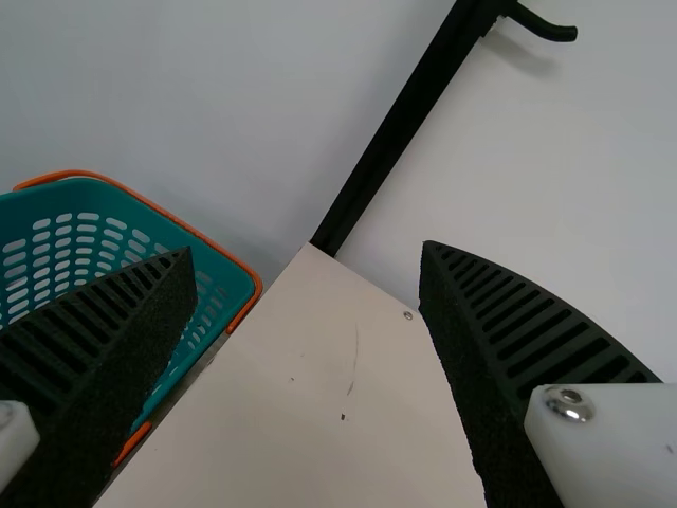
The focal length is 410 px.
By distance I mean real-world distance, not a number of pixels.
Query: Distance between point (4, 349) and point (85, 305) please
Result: 1.7 cm.
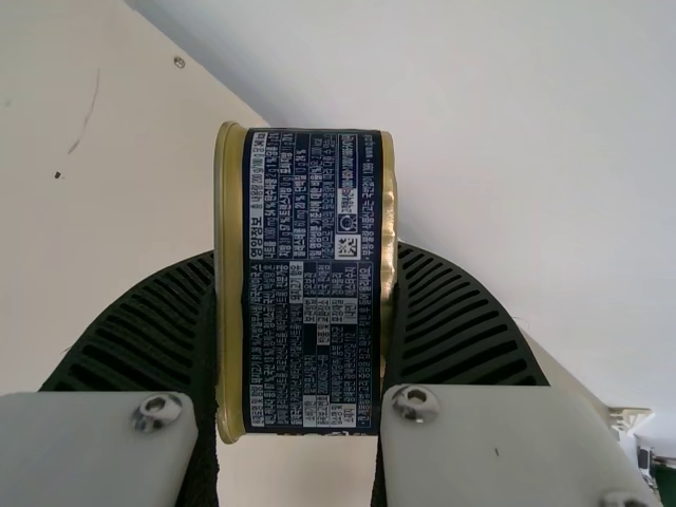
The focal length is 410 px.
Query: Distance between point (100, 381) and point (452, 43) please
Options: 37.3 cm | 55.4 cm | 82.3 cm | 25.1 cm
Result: 55.4 cm
